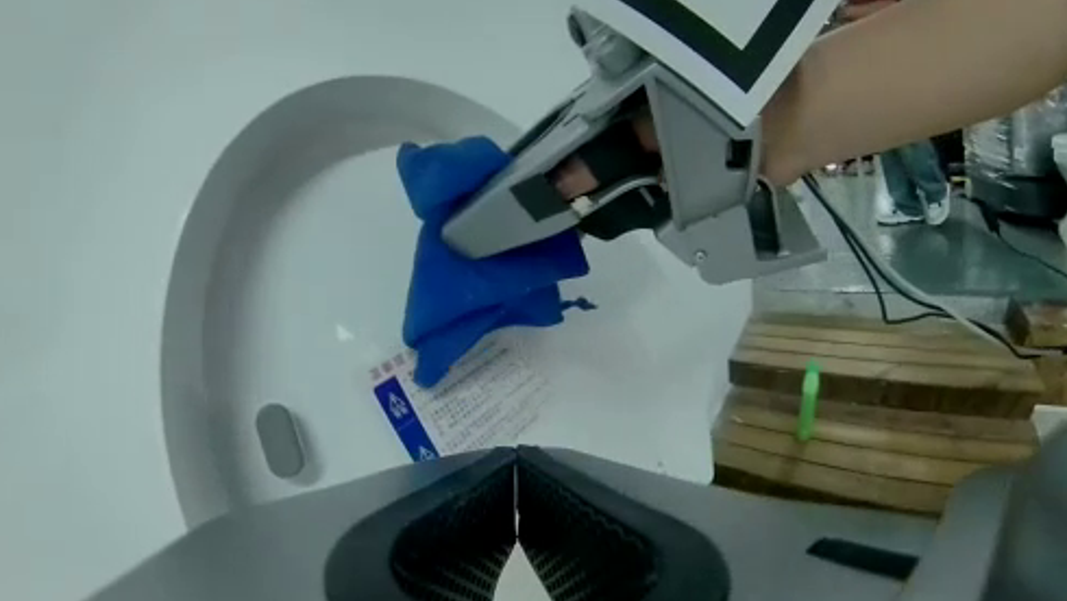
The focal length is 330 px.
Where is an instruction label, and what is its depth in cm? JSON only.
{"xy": [491, 397], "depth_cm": 24.7}
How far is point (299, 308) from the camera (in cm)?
17.9
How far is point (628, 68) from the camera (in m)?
0.090
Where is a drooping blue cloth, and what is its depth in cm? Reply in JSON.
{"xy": [462, 299], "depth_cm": 17.2}
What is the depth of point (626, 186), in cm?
11.7
